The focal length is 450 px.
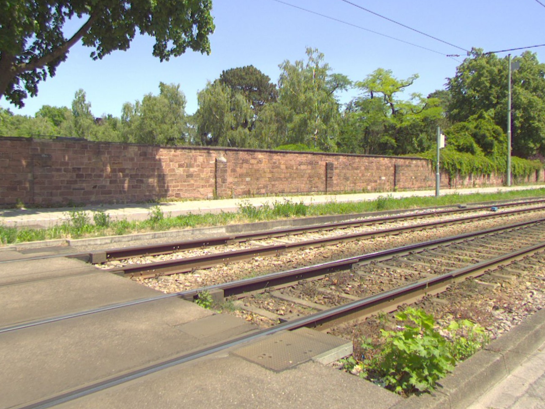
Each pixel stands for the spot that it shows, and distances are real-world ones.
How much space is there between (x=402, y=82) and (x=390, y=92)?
17.9 feet

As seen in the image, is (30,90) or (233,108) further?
(233,108)

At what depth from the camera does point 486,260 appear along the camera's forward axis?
781 centimetres

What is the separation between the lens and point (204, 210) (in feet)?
45.3

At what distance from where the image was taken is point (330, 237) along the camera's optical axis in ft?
32.2

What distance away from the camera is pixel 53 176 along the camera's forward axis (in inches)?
518

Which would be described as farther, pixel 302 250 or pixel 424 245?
pixel 424 245

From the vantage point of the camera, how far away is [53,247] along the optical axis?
7.63m

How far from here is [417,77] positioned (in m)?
57.2

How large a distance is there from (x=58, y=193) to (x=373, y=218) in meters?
9.93

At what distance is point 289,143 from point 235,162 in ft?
100

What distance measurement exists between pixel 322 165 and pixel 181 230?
1441 centimetres

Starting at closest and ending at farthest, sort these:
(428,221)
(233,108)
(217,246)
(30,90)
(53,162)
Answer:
(217,246) < (53,162) < (428,221) < (30,90) < (233,108)

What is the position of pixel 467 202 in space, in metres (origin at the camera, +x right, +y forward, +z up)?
(8.27, 20.87, 0.12)

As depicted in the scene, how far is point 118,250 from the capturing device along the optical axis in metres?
7.64

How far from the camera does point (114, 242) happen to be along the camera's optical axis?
8.51 metres

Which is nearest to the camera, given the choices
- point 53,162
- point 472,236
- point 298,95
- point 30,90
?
point 472,236

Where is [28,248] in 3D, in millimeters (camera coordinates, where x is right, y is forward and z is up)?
(-4216, 7434, -757)

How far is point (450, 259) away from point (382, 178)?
63.3 feet

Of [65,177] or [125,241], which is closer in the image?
[125,241]

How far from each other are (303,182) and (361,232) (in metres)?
10.3

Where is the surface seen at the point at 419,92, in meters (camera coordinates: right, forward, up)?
(16.68, 54.31, 12.39)

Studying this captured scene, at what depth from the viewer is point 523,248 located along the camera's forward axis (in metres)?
10.2
